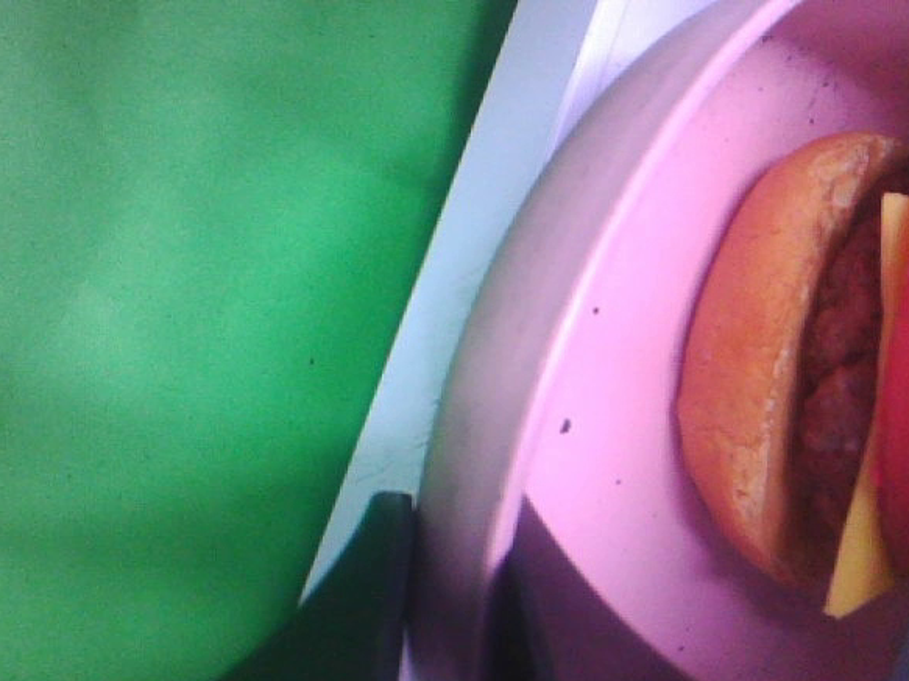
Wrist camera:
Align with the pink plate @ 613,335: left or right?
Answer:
right
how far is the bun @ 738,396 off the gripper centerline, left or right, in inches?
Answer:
right: 2.4 inches
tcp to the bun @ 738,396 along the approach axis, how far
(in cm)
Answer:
4.6 centimetres
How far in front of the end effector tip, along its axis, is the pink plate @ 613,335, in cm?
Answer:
4.3 centimetres
